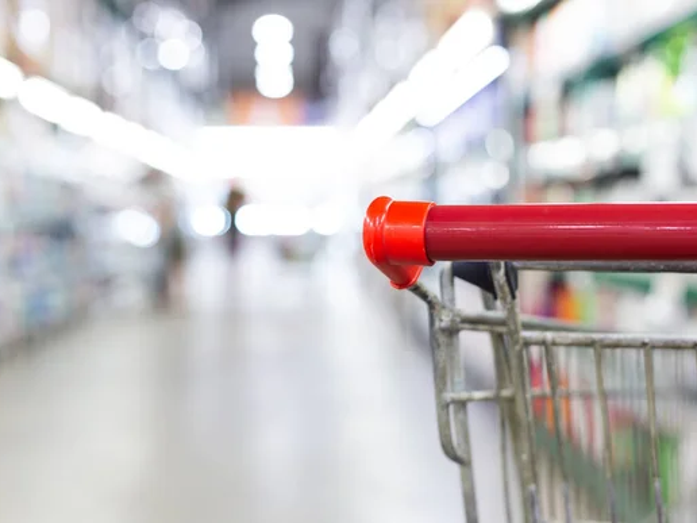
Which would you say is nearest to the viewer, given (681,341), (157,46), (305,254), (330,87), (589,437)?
(681,341)

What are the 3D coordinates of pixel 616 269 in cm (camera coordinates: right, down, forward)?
(34, 1, 103)

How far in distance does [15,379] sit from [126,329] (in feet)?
9.06

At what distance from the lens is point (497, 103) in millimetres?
4746

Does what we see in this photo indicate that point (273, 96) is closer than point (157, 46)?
No

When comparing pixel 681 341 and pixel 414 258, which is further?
pixel 681 341

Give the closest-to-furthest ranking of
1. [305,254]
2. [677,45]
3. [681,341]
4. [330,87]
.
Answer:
[681,341]
[677,45]
[305,254]
[330,87]

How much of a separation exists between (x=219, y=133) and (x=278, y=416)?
22258mm

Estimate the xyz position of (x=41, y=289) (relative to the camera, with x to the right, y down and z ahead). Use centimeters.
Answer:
(-279, 26, 755)

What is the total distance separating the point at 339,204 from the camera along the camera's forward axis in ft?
83.5

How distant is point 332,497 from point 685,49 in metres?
2.13

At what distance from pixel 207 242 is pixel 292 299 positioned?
16627 millimetres

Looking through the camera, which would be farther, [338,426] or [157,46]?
[157,46]

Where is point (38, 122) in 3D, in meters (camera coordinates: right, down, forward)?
(-3.06, -1.37, 8.20)

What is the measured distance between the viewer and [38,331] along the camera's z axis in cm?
730

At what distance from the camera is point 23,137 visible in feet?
24.6

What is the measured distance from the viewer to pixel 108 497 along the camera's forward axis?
327 centimetres

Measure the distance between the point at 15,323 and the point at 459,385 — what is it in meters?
6.21

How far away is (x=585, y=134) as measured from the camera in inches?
145

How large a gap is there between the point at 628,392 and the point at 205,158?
24.4m

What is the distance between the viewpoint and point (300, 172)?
26.0 metres

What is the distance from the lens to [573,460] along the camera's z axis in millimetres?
2441

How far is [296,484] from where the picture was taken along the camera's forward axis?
11.2 ft
